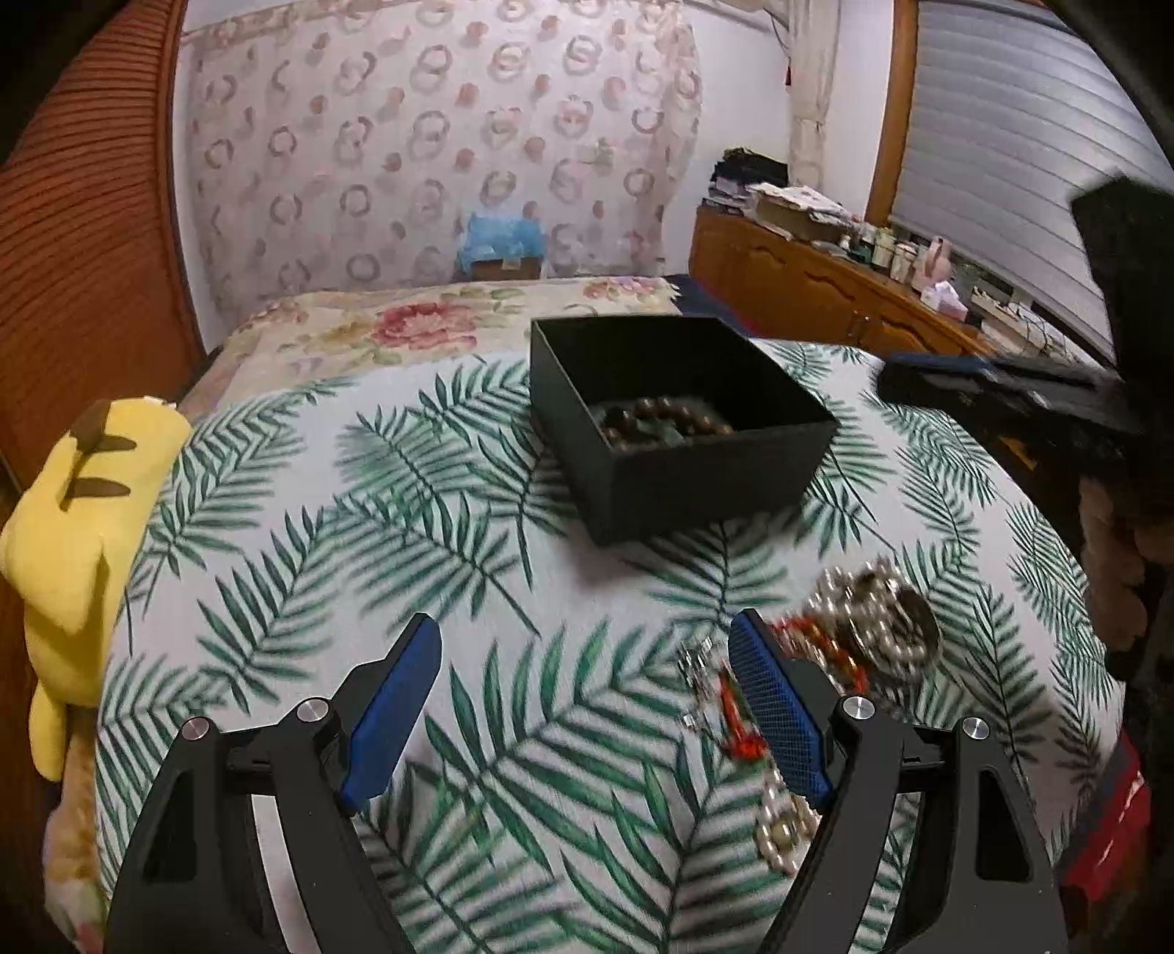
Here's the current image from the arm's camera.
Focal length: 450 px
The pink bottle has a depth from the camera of 1056 mm.
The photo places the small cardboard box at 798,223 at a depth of 1372 mm.
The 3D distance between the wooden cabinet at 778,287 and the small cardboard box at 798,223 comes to 293 mm.
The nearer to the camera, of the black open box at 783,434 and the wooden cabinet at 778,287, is the black open box.
